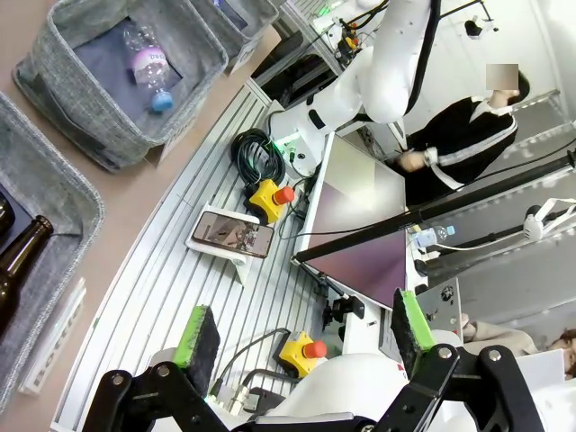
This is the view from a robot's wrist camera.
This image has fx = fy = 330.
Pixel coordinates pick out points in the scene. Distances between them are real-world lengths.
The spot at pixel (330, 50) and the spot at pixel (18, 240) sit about 181.7 cm from each other.
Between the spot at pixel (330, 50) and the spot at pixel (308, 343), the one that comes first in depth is the spot at pixel (308, 343).
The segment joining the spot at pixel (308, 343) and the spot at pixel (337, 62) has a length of 162.8 cm.
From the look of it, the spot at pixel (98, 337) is 40.7 cm from the camera.
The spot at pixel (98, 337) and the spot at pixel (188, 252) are 23.9 cm apart.
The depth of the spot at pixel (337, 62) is 174.3 cm.
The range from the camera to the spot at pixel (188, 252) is 59.6 cm.
